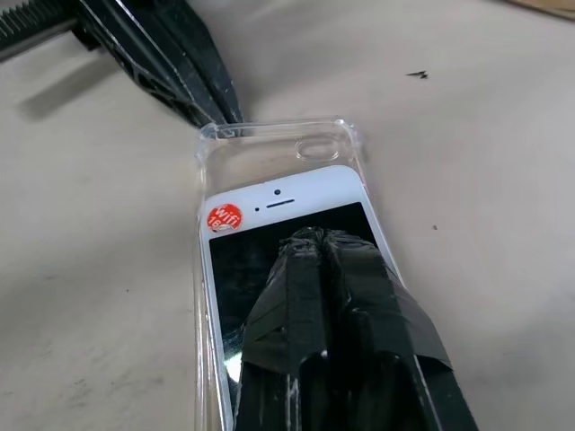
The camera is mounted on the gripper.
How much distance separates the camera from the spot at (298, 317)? 61 mm
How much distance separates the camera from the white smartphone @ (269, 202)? 116 mm
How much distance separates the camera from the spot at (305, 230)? 110 mm
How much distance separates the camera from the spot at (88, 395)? 96 mm
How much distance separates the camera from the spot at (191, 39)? 120 mm
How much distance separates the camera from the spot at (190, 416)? 94 mm
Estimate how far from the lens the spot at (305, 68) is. 146 mm
